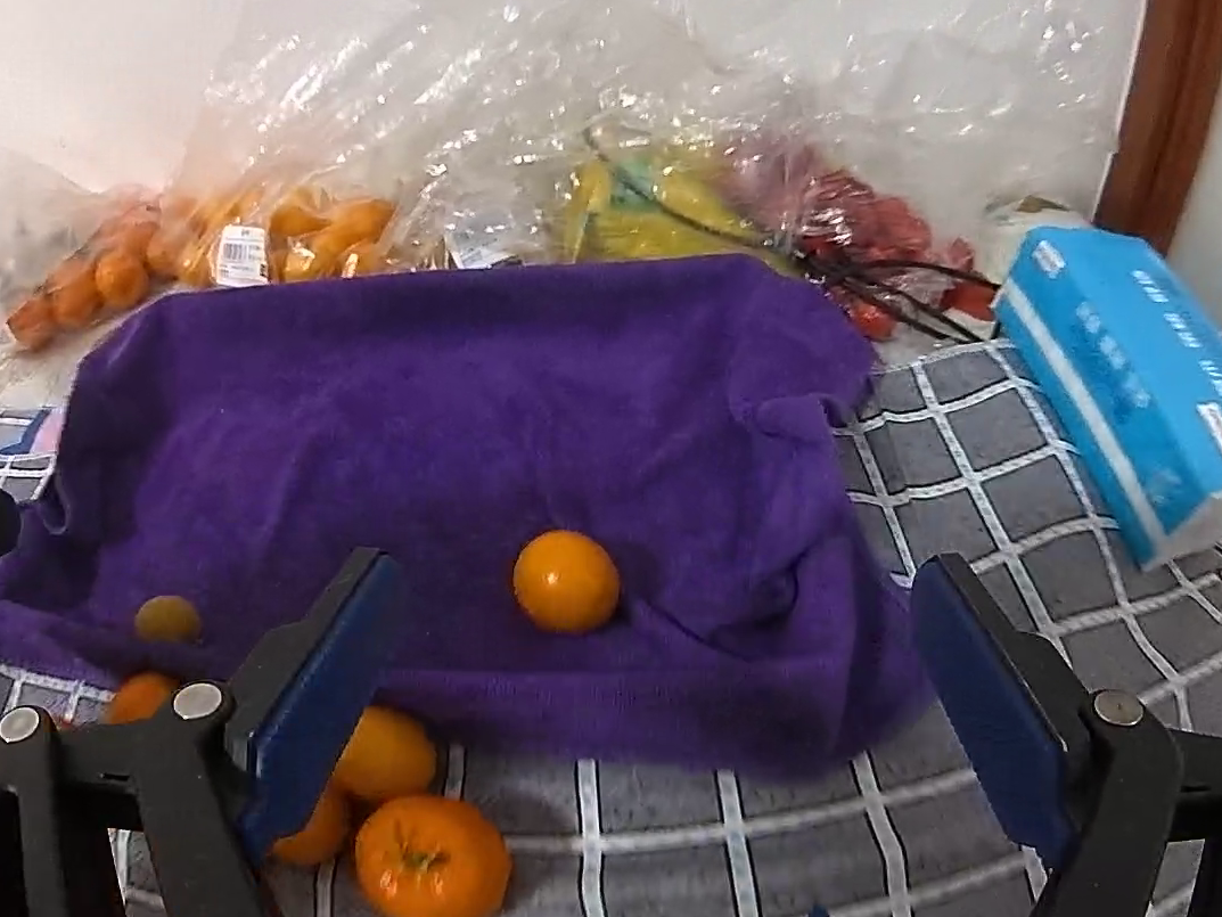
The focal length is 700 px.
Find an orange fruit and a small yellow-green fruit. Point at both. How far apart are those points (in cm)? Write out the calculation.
Orange fruit: at (566, 580), depth ≈ 21.2 cm
Small yellow-green fruit: at (167, 620), depth ≈ 19.7 cm
Difference in the image plane ≈ 15.1 cm
Depth difference = 21.2 − 19.7 = 1.5 cm
Total distance = √(difference in the image plane² + depth difference²) = √(15.1² + 1.5²) = 15.2 cm
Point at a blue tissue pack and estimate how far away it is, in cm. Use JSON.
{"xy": [1147, 392], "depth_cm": 22.4}
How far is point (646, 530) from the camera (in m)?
0.256
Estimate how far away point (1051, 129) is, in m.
0.378
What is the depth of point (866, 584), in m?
0.215
